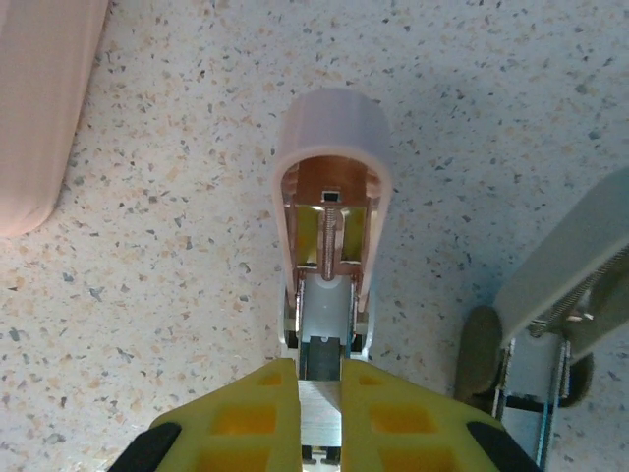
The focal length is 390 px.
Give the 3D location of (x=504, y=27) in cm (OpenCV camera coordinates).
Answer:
(6.9, -7.8, 14.0)

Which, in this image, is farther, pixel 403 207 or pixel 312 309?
pixel 403 207

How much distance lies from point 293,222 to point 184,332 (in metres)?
0.068

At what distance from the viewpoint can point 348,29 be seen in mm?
142

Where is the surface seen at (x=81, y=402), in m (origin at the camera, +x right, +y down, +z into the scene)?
(-0.080, 0.055, 0.130)

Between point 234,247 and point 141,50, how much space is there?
0.274ft

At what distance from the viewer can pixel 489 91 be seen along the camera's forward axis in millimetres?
137

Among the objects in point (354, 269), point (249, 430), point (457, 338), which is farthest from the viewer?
point (457, 338)

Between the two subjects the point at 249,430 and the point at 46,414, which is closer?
the point at 249,430

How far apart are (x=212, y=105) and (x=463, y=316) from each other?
0.116m

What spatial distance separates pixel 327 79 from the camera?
5.52 inches

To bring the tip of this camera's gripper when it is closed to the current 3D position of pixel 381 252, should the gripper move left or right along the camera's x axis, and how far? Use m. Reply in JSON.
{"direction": "right", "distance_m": 0.021}

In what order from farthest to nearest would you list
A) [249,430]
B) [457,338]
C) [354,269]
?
[457,338] → [354,269] → [249,430]

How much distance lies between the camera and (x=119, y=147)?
0.459 ft

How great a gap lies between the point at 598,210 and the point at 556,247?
13mm

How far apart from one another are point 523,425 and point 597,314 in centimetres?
3.7

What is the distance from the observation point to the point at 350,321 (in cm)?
10.8

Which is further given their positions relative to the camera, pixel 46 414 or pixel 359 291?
pixel 46 414

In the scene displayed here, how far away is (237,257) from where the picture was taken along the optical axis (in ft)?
0.439

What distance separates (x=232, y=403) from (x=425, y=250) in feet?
0.278

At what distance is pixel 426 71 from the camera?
0.139 meters

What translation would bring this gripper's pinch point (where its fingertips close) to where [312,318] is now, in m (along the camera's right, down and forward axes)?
(-0.002, -0.013, 0.014)

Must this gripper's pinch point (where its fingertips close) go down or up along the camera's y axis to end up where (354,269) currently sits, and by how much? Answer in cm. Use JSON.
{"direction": "up", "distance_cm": 2.7}

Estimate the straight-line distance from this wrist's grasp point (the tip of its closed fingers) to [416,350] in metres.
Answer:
0.047

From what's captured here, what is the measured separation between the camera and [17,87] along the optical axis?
0.105 m

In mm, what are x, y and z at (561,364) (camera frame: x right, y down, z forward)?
(67, 34, 104)

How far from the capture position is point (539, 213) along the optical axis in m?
0.132
